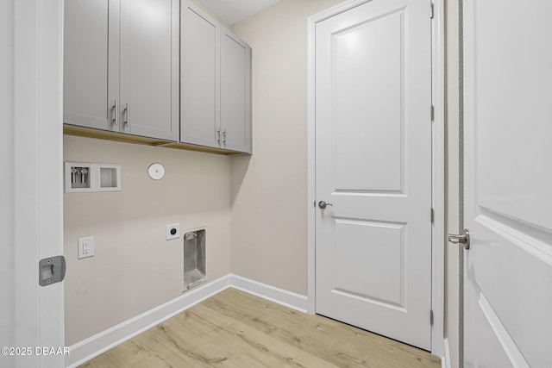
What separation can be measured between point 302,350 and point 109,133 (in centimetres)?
177

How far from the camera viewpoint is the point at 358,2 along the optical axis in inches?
68.3

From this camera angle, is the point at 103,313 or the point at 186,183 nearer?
the point at 103,313

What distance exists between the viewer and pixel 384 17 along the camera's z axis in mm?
1649

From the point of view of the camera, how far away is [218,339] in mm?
1634

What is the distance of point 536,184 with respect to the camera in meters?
0.35

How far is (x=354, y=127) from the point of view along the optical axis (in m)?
1.77

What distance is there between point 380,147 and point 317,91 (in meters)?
0.68

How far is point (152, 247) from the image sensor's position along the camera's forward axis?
1836mm

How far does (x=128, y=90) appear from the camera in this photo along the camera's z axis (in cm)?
139

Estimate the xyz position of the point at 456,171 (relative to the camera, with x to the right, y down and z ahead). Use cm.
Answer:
(83, -6, 110)

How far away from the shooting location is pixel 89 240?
1477mm

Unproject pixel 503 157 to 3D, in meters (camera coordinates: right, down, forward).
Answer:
(0.45, -0.05, 0.47)

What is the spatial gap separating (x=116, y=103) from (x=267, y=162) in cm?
124

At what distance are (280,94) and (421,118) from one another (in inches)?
45.1

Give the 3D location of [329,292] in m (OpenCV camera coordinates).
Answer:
(0.42, 0.86, 1.89)

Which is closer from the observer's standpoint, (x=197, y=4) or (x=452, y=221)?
(x=452, y=221)

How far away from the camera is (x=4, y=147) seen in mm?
555

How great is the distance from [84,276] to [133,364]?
23.8 inches

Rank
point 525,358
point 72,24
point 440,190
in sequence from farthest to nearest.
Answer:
point 440,190, point 72,24, point 525,358

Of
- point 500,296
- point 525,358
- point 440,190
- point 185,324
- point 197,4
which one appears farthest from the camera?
point 197,4

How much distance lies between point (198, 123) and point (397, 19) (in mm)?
1562

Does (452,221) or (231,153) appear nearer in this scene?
(452,221)
